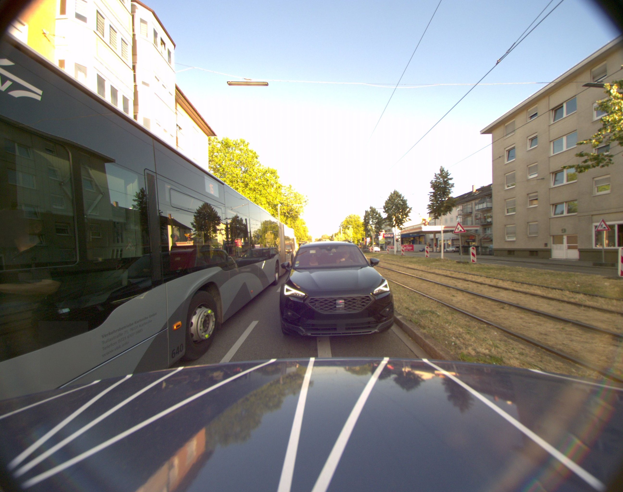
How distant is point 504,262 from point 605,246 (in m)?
5.83

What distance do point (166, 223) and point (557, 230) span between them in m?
27.4

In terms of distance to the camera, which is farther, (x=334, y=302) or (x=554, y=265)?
(x=554, y=265)

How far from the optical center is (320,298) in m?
3.13

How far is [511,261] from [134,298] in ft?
84.6

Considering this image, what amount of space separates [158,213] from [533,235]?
1127 inches

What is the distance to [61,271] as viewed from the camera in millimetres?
1569

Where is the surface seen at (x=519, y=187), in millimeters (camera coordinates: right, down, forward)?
(20427, -6004, 21598)

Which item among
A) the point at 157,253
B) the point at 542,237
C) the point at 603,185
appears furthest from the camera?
the point at 542,237

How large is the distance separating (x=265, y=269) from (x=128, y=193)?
5.15 m

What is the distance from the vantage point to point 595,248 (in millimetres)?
16018

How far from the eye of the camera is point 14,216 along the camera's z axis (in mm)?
1230

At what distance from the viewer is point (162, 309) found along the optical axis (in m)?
2.35

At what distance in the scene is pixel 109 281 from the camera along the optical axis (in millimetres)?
1810

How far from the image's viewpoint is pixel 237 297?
444cm

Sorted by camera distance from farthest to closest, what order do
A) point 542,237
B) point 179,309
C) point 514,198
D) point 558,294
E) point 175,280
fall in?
point 514,198 → point 542,237 → point 558,294 → point 175,280 → point 179,309

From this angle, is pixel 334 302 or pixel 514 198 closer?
pixel 334 302

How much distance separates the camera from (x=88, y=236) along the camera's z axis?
5.58ft

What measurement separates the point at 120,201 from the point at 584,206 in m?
26.6

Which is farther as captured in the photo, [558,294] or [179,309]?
[558,294]

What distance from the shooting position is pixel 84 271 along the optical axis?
1816 millimetres

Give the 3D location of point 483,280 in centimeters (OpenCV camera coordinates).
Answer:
(736, 138, 943)

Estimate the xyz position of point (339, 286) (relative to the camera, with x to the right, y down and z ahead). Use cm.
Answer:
(43, 61, 349)
